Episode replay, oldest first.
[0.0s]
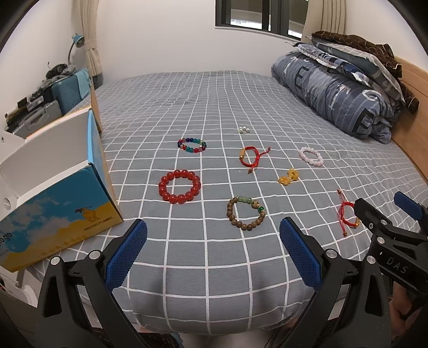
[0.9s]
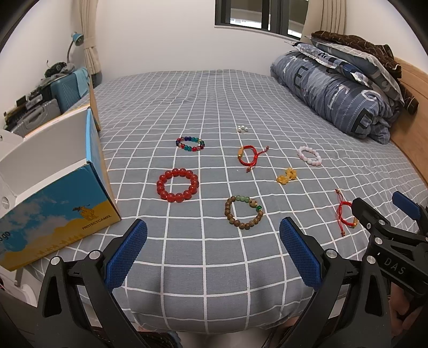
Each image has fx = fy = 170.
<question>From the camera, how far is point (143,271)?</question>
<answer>16.1 centimeters</answer>
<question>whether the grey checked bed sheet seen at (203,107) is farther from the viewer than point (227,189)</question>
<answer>yes</answer>
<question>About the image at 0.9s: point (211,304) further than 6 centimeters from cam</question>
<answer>yes</answer>
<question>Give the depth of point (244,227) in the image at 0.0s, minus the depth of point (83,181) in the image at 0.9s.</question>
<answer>6.7 centimeters</answer>
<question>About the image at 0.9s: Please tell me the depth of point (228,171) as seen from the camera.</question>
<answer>30.5 centimeters</answer>
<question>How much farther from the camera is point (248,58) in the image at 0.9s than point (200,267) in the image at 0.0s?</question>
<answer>82.6 centimeters</answer>
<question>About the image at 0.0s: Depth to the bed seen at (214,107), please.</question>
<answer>62.3 centimeters</answer>
